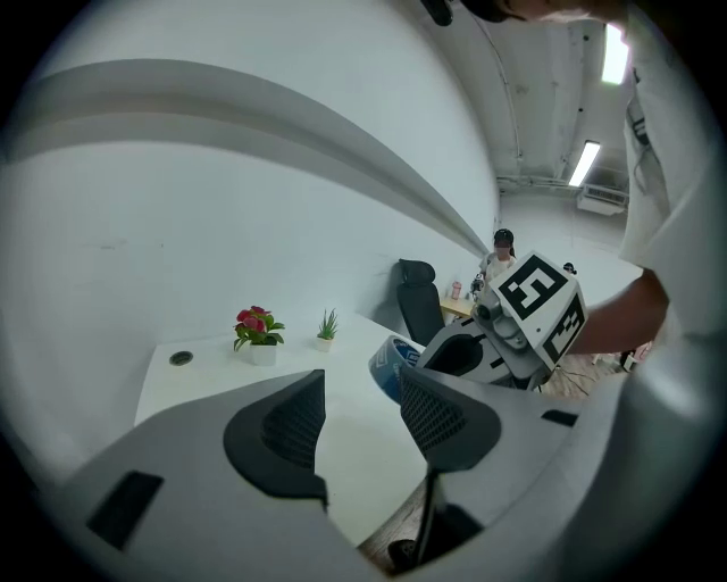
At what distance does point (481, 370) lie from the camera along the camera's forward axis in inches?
5.30

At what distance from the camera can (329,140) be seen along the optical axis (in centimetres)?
52.1

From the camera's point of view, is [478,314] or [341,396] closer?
[478,314]

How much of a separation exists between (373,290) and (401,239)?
0.360m

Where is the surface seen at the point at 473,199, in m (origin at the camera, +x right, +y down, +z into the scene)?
(1.107, -0.912, 1.448)

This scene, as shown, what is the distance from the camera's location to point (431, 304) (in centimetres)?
104.0

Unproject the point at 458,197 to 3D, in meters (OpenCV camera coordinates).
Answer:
(0.728, -0.712, 1.131)

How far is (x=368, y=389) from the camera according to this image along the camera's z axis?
1.249 feet

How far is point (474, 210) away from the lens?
5.003 ft

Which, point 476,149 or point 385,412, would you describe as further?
point 476,149

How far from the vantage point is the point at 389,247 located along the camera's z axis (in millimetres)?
929

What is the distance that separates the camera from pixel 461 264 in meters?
2.028

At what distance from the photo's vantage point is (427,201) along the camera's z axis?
106.4cm

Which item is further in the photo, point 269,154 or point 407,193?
point 407,193

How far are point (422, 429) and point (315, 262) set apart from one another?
0.640 meters

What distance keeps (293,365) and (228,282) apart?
0.320 meters

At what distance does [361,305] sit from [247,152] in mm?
794

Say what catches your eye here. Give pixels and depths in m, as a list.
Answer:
- tape (392, 366): 0.178 m
